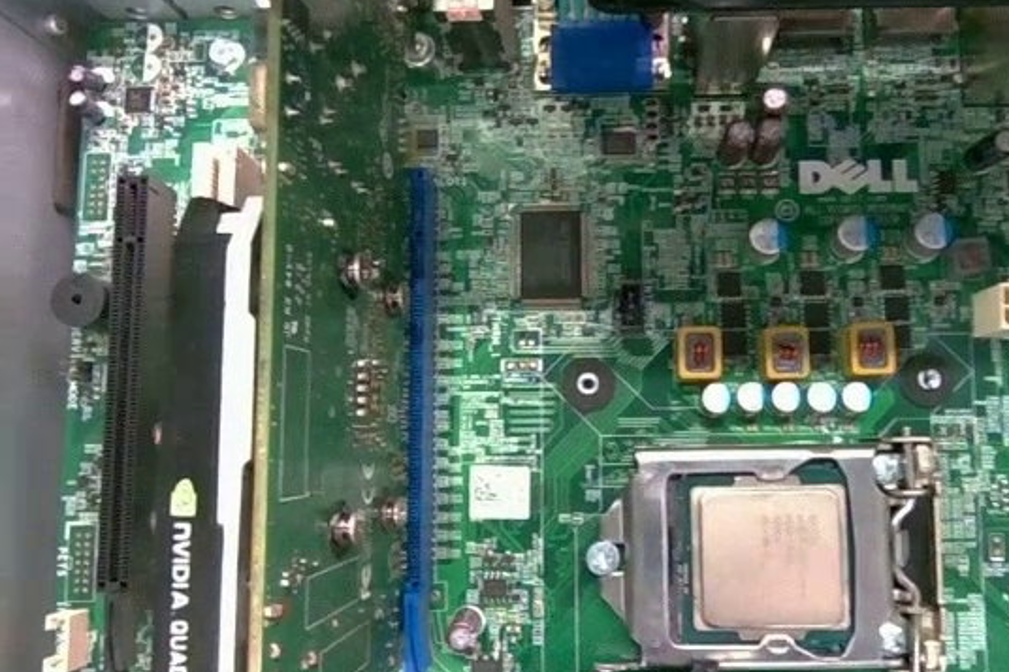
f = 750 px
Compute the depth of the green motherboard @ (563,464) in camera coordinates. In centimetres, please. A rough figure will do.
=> Roughly 16 centimetres
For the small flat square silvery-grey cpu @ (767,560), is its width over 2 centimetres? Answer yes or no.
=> Yes
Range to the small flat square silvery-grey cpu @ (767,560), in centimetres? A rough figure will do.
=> Roughly 16 centimetres
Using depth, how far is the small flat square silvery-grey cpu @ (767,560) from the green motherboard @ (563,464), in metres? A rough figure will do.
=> Roughly 0.05 metres
